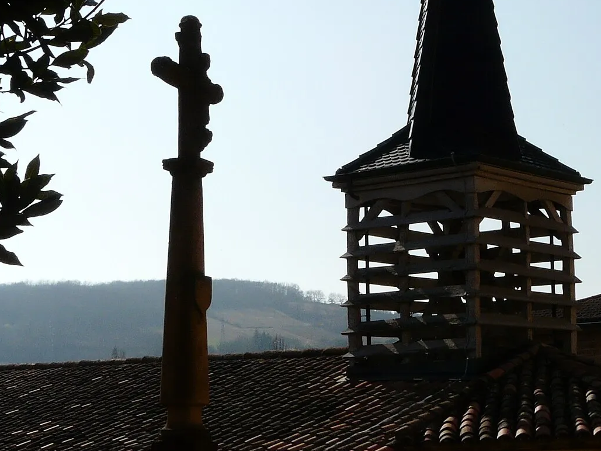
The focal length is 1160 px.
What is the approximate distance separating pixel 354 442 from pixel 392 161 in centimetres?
479

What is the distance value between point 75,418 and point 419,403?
19.6 ft

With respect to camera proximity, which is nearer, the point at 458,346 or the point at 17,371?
the point at 458,346

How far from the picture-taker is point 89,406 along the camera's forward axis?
59.8 feet

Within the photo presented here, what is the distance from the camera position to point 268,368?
1795cm

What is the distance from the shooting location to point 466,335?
604 inches

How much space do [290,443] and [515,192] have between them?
16.2 feet

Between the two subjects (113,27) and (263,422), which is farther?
(263,422)

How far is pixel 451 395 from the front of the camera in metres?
14.3

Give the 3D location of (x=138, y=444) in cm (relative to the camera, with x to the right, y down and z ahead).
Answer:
(-209, 284, 1536)

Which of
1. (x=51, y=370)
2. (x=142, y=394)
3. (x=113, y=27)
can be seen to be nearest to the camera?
(x=113, y=27)

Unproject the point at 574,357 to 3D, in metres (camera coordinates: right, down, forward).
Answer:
(3.81, 1.84, 15.93)

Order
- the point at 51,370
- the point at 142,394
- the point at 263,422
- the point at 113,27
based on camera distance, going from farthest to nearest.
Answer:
the point at 51,370, the point at 142,394, the point at 263,422, the point at 113,27

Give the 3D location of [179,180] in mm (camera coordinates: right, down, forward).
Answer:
(-567, -210, 5527)

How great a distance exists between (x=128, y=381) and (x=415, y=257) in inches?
220

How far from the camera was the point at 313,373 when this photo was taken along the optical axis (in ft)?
56.2

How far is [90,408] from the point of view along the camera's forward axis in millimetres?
18122

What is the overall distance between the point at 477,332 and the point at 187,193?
10.2 metres

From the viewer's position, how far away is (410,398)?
1470 centimetres

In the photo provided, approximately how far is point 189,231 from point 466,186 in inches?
418

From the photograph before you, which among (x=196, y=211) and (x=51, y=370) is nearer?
(x=196, y=211)

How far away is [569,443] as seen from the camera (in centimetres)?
1236

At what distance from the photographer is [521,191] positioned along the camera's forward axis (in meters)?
16.4
